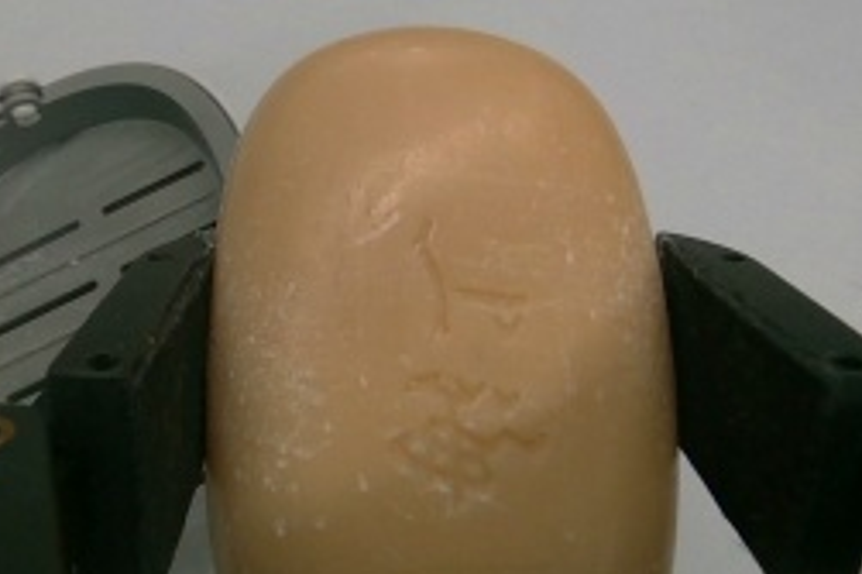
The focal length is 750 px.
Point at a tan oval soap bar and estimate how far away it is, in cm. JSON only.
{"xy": [444, 414], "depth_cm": 7.5}
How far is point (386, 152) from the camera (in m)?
0.086
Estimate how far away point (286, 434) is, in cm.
7.7
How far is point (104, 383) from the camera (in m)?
0.067
